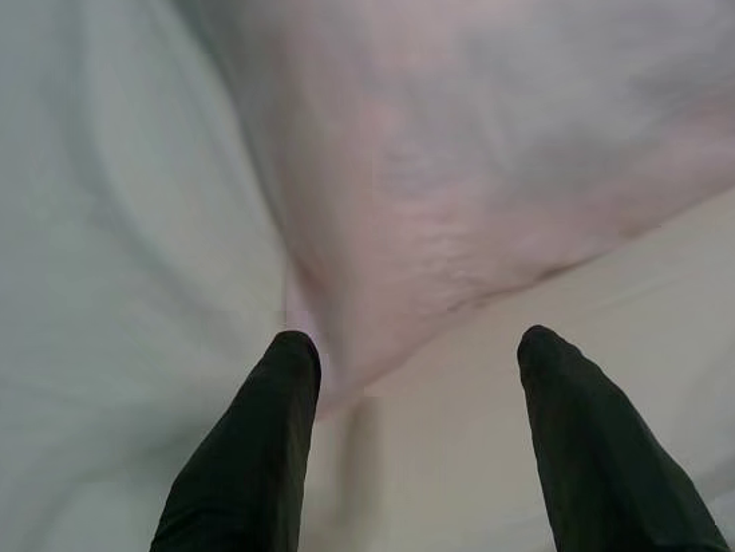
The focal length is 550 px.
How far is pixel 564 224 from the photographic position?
0.280 metres

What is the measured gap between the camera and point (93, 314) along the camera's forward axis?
1.123 feet

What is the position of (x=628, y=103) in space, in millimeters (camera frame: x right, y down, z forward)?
(139, -92, 288)

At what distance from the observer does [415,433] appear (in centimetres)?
27.3

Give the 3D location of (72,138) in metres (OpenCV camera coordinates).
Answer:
(-0.207, -0.096, 0.383)

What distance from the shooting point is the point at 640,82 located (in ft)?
0.951

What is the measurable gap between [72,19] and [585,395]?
1.503 ft

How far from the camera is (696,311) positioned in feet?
0.843

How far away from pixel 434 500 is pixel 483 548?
3.3 centimetres

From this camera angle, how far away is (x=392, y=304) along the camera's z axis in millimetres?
290

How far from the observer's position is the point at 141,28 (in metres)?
0.386

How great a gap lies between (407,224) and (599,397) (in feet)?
0.734

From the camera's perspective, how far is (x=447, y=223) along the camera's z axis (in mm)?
293

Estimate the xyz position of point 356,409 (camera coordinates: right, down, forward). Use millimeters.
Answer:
(-6, 70, 283)

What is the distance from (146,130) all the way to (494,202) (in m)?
0.236

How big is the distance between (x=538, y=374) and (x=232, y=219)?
10.56 inches

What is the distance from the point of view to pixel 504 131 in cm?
29.8

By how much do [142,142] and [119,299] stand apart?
0.351 feet
